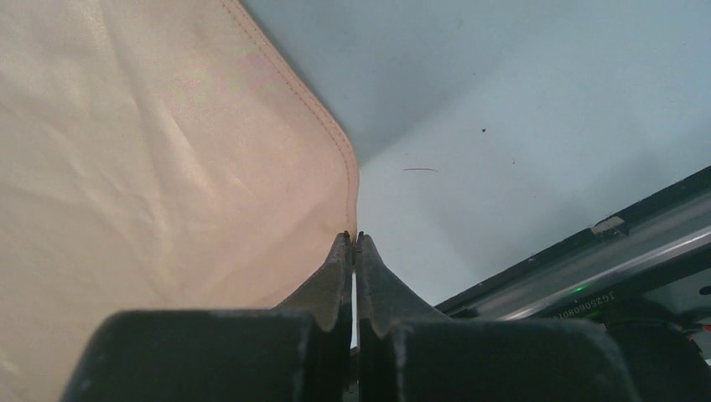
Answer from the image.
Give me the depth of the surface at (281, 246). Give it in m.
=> 0.209 m
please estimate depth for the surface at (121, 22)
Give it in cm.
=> 15.2 cm
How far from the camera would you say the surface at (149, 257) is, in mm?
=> 231 mm
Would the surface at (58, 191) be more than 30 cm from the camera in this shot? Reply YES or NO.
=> NO
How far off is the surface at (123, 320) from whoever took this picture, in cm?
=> 3.3 cm
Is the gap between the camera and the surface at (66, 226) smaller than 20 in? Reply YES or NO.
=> YES
